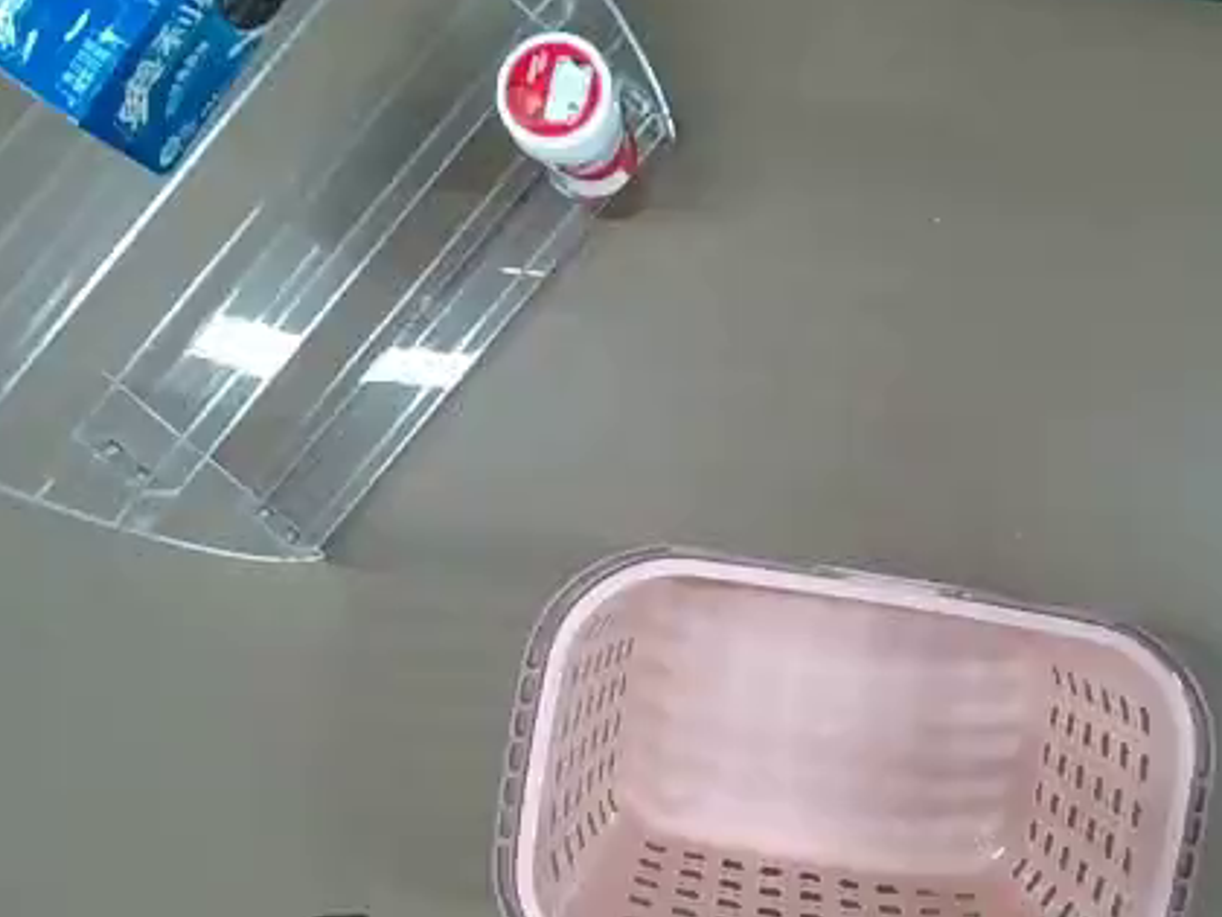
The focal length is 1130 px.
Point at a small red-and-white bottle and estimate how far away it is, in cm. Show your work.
Pixel: (557, 109)
Opposite edges: (516, 143), (620, 91)
Size in the image = √((620 − 516)² + (143 − 91)²) = 116 px
True size ≈ 5.4 cm
Depth = focal length × true size / size in the image = 1130 × 5.4 / 116 = 52.6 cm
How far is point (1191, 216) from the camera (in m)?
0.643
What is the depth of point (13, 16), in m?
0.378
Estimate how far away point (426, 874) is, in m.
0.664
